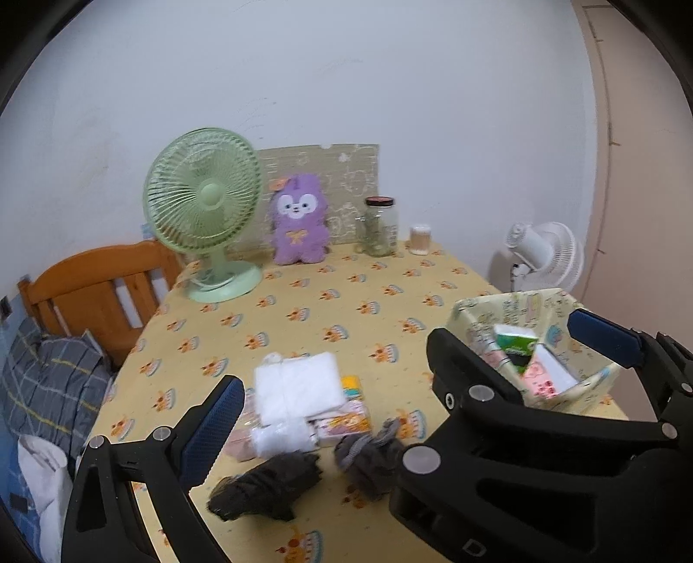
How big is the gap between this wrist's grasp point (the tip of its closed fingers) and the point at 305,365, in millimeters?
139

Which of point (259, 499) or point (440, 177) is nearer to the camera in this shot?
point (259, 499)

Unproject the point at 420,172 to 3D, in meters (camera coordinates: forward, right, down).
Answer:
(0.661, 0.198, -0.363)

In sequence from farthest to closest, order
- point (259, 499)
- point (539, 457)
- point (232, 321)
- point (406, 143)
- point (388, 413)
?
point (406, 143) > point (232, 321) > point (388, 413) > point (259, 499) > point (539, 457)

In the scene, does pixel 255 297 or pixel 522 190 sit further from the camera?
pixel 522 190

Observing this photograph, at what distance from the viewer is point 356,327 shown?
1.316 ft

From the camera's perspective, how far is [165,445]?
6.1 cm

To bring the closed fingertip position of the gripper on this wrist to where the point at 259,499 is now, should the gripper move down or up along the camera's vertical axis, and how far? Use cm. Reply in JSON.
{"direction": "down", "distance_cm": 11.5}

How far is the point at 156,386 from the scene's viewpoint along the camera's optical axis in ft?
0.926

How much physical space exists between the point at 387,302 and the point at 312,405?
0.880 ft

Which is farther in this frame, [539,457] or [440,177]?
[440,177]

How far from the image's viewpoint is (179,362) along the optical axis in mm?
326

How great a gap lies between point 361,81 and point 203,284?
0.621 metres

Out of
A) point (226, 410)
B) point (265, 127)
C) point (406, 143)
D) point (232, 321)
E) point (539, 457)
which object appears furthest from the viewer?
point (406, 143)

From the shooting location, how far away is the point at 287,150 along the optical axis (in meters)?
0.572

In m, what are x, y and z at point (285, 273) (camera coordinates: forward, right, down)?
(0.575, -0.141, -0.064)

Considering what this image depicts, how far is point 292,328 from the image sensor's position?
0.400 metres

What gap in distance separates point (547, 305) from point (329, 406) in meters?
0.310

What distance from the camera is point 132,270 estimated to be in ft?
1.914

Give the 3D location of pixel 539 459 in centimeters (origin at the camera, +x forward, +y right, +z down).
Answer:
(4.4, 4.6, 3.8)

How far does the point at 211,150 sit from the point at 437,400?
47.2 cm

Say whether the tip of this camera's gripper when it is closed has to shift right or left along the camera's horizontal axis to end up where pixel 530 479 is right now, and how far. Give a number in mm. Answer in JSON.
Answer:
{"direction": "right", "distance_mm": 38}

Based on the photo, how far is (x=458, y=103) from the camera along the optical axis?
0.565 meters

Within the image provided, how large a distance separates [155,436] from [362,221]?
2.025 ft

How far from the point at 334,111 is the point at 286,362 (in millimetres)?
607

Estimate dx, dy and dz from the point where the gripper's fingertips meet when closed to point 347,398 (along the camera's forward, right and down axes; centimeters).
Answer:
(12.4, -0.1, 6.1)

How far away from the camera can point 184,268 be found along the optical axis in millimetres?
638
